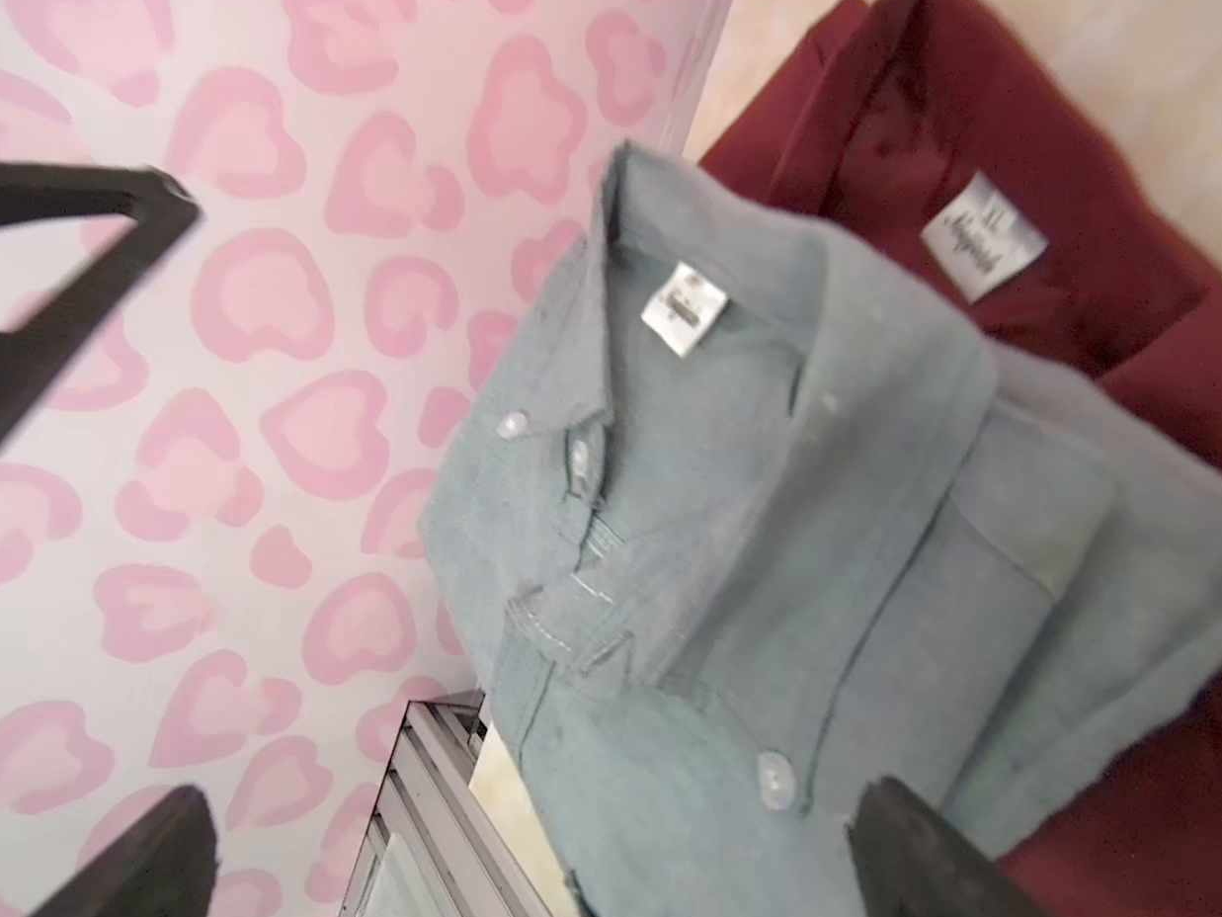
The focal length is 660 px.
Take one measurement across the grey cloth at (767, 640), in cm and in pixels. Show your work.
Real size ≈ 23.6 cm
Endpoints: (456, 437), (1042, 819)
Size in pixels = √((1042 − 456)² + (819 − 437)²) = 700 px
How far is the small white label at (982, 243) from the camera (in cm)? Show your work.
Real size ≈ 3.0 cm
Endpoints: (945, 206), (1014, 275)
Size in pixels = √((1014 − 945)² + (275 − 206)²) = 98 px
Distance from the camera = focal length × real size / size in pixels = 660 × 3.0 / 98 = 20.2 cm
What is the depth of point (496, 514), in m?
0.28
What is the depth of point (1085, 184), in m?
0.16
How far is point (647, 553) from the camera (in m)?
0.21
